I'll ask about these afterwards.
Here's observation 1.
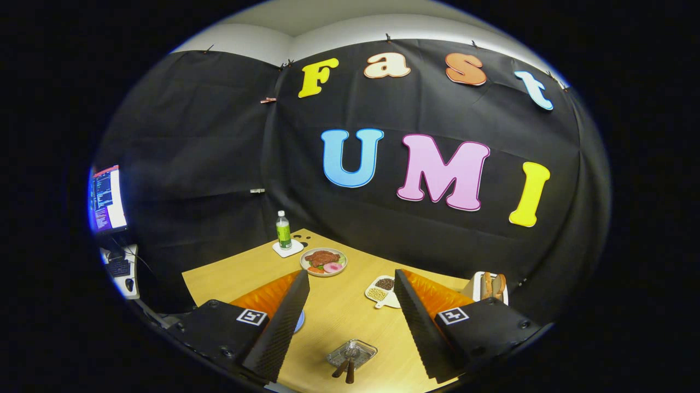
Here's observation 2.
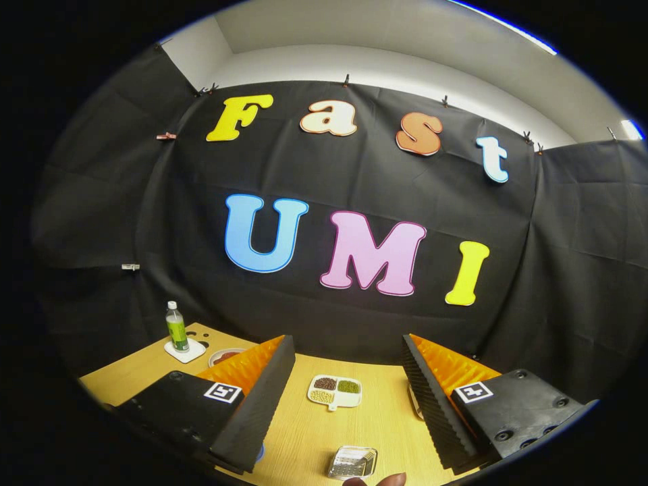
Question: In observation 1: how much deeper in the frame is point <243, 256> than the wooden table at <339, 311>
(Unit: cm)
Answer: 23.3 cm.

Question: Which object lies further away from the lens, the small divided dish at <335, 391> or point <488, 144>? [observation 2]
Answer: It's point <488, 144>.

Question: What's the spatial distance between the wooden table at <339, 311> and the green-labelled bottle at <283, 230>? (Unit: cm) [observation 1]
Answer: Just about 50.4 cm.

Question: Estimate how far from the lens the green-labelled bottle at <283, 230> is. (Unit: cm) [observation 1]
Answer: Roughly 80.1 cm.

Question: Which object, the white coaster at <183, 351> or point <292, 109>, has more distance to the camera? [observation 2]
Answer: Point <292, 109> lies farther out.

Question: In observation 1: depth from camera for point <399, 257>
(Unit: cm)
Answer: 81.0 cm from the camera.

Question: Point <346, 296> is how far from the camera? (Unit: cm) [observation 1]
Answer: I'd say 55.4 cm.

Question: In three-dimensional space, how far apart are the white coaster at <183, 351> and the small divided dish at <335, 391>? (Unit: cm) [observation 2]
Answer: I'd say 55.4 cm.

